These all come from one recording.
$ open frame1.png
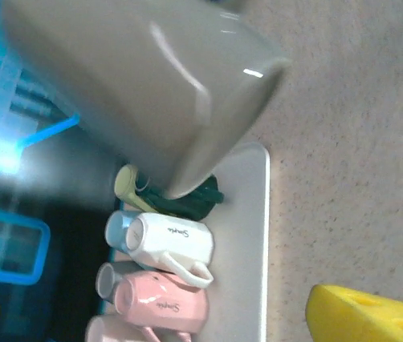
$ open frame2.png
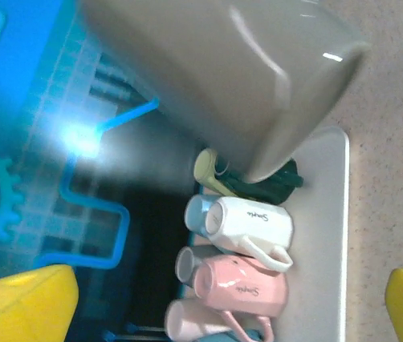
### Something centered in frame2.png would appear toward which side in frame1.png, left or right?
Left.

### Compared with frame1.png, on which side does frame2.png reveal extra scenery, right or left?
Left.

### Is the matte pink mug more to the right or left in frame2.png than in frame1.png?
Right.

